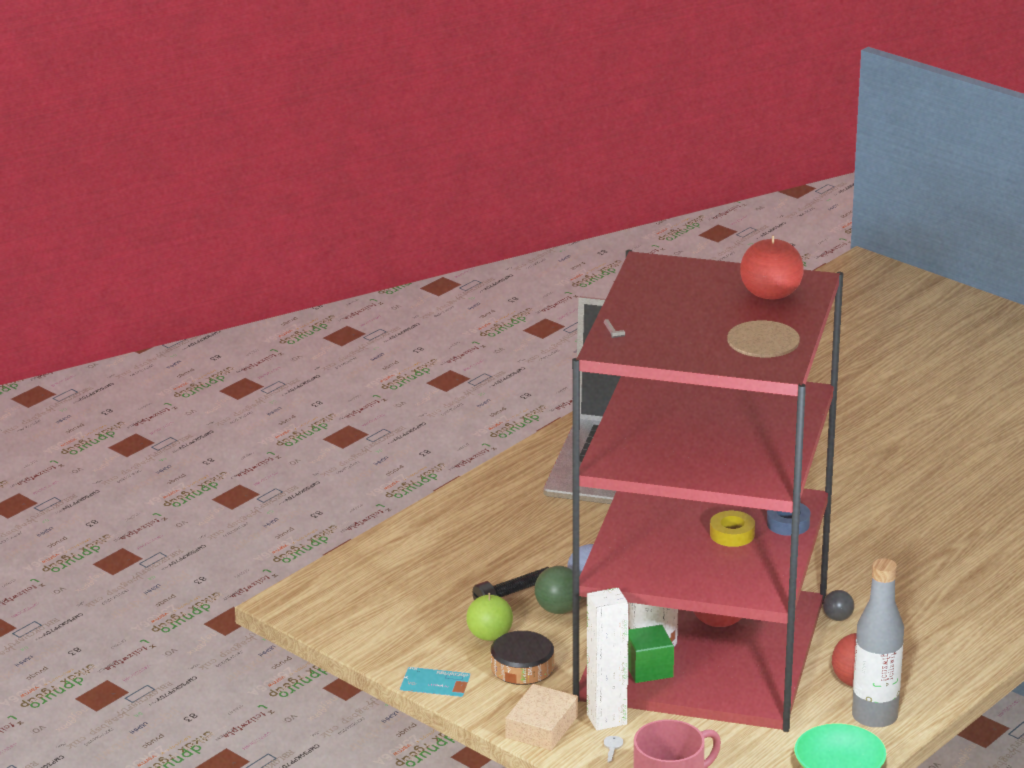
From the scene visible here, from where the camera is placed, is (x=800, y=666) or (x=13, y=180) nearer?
(x=800, y=666)

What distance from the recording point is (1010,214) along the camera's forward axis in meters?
4.59

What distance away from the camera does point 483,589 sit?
3.85 metres

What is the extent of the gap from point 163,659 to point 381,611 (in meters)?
1.32

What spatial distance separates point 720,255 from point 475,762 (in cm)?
200.6

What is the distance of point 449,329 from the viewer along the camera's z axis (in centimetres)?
620.3

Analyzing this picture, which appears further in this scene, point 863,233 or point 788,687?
point 863,233

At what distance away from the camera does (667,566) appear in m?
3.63

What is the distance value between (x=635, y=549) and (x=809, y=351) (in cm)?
39.7

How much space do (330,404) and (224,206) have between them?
1.695 feet

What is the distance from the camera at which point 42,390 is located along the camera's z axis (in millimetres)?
5982

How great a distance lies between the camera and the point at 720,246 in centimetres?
654.6

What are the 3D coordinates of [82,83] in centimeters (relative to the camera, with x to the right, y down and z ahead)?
(-88.7, -62.0, 578.7)

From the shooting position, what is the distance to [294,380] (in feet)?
19.71

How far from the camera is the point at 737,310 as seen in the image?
354.3cm

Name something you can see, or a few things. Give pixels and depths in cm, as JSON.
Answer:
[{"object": "coaster", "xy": [763, 339], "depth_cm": 346.7}, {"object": "box", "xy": [541, 717], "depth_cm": 359.9}]

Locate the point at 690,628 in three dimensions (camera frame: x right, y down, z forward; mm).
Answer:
(242, 332, 3802)

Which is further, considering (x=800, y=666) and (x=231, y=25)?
(x=231, y=25)
